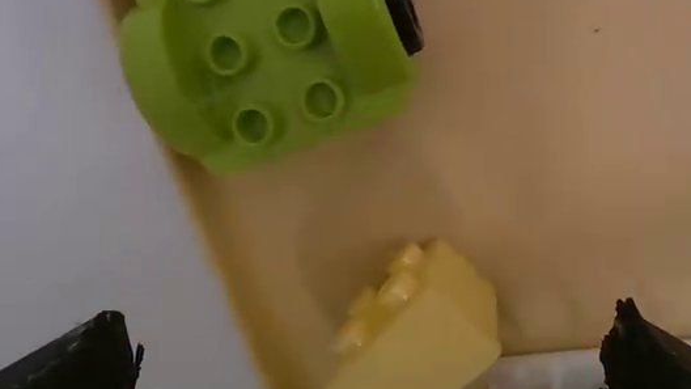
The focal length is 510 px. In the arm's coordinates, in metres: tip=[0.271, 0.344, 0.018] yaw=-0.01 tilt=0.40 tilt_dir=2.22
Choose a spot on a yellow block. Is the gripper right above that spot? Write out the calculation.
Yellow block: at (423, 363)
Where the gripper would land: (391, 291)
Offset right in the picture ~ 0.008 m
Offset up in the picture ~ -0.015 m
Picture right, in the arm's axes = (cos(yaw), sin(yaw)) = (cos(-0.01), sin(-0.01)) = (1.000, -0.010)
Picture up, in the arm's axes = (-sin(yaw), cos(yaw)) = (0.010, 1.000)
Move = offset right * picture right + offset up * picture up = 0.008 * (1.000, -0.010) + (-0.015) * (0.010, 1.000) = (0.008, -0.015) m
New position = tip + move = (0.271, 0.344) + (0.008, -0.015) = (0.279, 0.329) m
Length of the move = sqrt(0.008**2 + (-0.015)**2) = 0.017 m
Lined up (within 0.02 m)? 0.017 < 0.02, so yes
